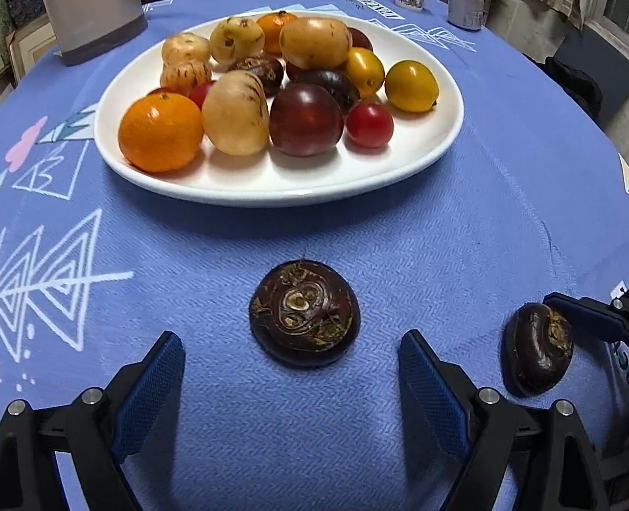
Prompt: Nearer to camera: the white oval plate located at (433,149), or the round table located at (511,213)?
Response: the white oval plate

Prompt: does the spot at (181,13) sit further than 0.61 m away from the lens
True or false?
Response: false

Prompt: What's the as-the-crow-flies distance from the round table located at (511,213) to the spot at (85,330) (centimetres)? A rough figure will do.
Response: around 26 cm

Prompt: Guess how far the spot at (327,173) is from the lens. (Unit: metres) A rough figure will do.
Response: around 0.16 m

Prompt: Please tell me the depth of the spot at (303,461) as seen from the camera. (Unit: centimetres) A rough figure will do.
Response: around 10 cm

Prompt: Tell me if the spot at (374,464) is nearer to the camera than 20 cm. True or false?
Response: true

